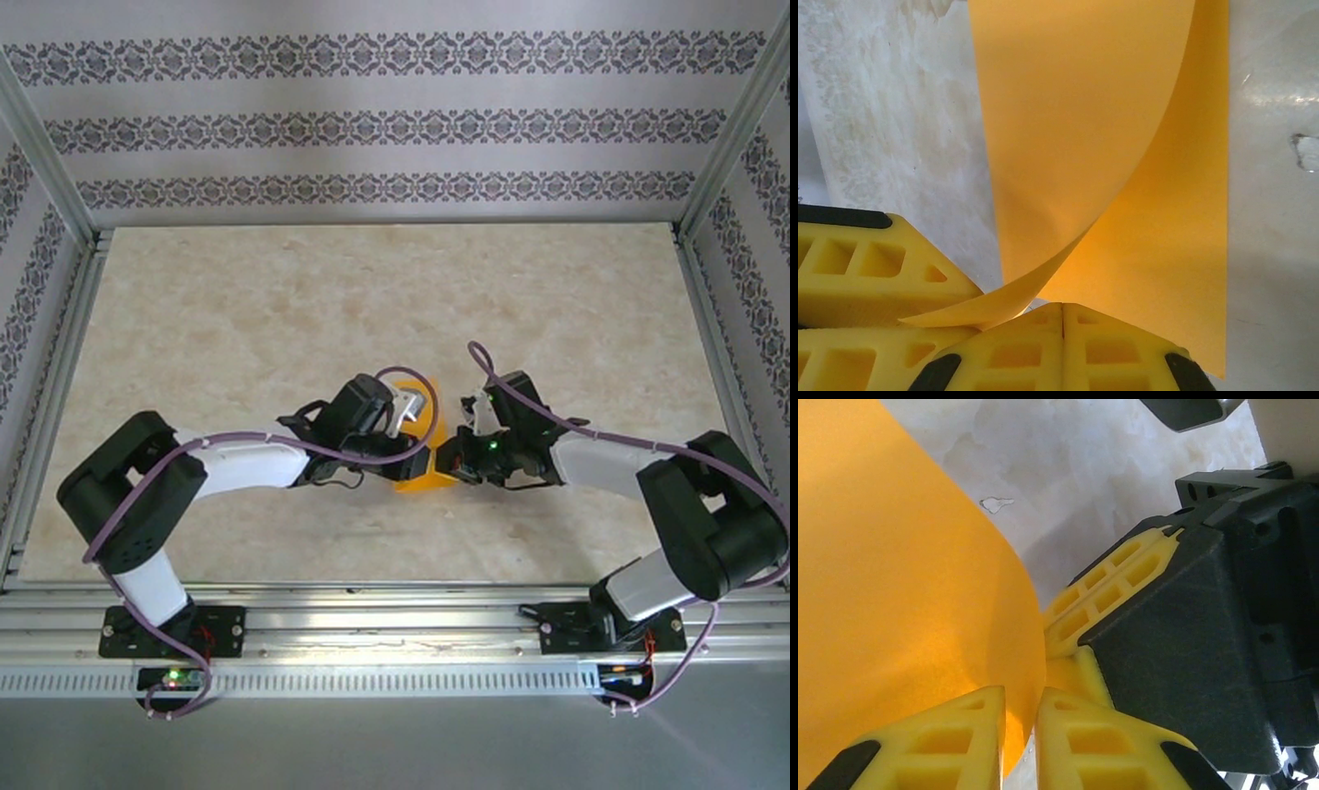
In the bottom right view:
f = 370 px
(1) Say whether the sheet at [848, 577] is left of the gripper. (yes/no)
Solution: yes
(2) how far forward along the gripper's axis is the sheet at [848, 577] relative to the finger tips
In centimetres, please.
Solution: 3.4 cm
